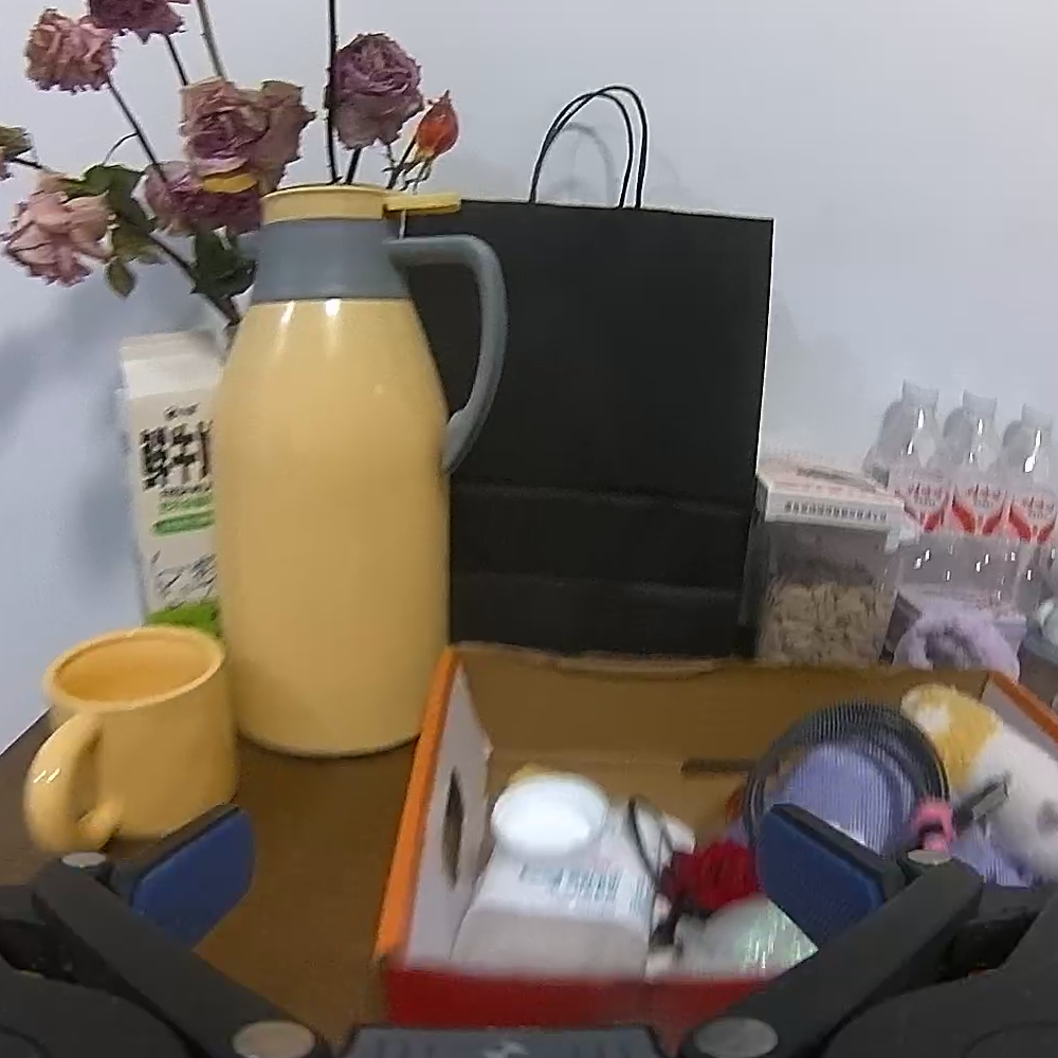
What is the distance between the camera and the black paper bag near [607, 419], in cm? 51.5 centimeters.
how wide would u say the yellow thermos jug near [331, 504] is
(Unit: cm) 13.0 centimeters.
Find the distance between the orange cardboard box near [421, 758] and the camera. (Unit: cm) 30.4 centimeters.
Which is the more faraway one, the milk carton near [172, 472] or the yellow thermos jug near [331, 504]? The milk carton.
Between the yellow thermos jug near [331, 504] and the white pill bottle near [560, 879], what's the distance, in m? 0.219 meters.
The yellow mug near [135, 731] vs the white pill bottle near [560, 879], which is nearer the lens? The white pill bottle.
